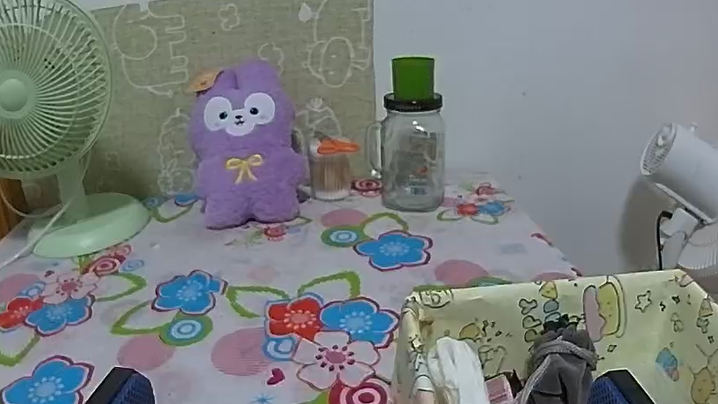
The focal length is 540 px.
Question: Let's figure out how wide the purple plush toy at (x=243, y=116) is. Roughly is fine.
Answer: About 13 cm, judging by the image.

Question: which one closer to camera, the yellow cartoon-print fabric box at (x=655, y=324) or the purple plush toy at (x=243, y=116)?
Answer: It's the yellow cartoon-print fabric box.

